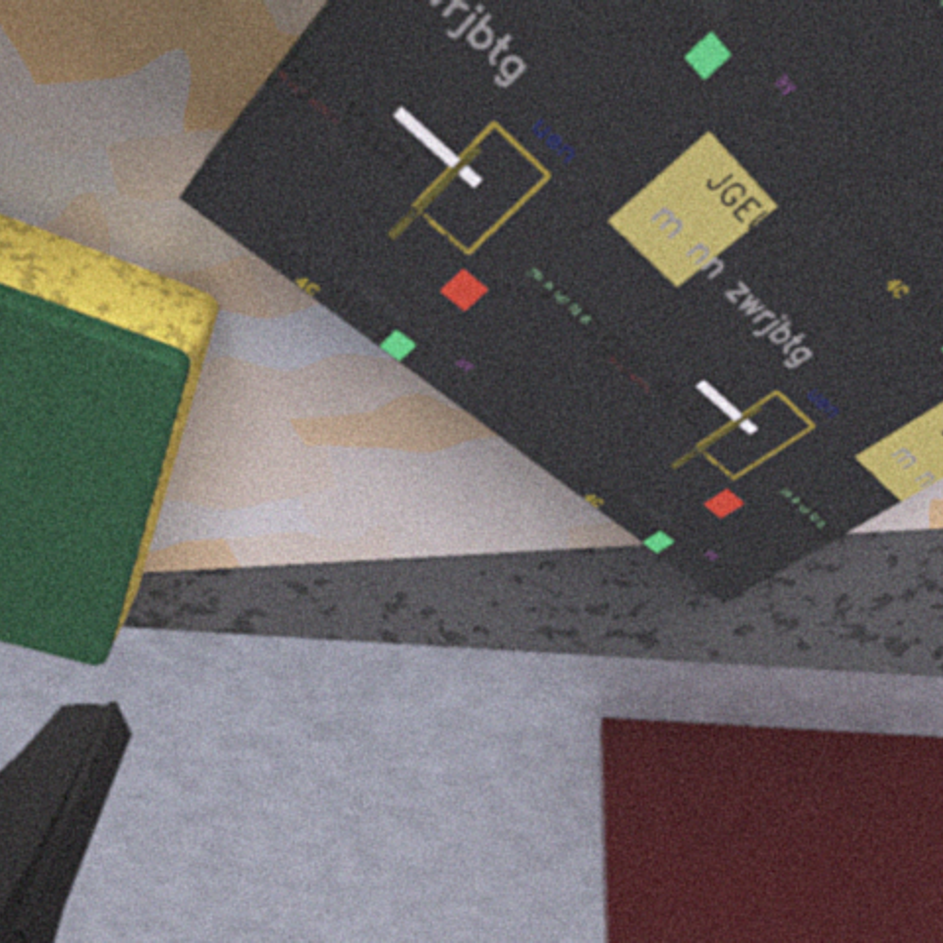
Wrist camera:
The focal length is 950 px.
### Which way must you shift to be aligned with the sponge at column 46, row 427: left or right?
Left.

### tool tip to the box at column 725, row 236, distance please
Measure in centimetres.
9.9 cm.

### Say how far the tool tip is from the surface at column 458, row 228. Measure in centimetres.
9.6 cm.

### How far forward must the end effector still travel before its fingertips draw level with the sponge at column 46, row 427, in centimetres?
8.8 cm.

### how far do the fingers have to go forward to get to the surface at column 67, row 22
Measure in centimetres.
11.4 cm.

